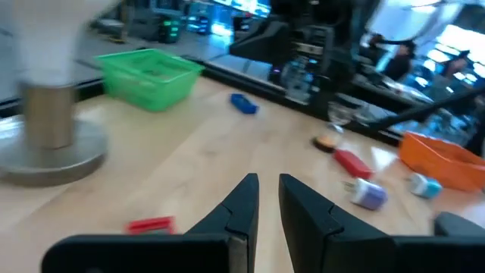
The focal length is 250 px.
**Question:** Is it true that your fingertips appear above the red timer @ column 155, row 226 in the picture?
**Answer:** Yes.

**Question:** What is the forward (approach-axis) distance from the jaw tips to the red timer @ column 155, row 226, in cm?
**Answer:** 5.9 centimeters ahead.

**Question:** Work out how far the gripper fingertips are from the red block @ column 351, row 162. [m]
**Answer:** 0.328 meters in a straight line.

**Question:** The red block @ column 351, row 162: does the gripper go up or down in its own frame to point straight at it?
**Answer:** Shift down.

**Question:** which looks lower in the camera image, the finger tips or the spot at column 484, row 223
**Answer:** The spot at column 484, row 223 is lower in the camera image.

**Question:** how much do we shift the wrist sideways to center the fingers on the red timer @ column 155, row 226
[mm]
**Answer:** Roughly 80 millimeters to the left.

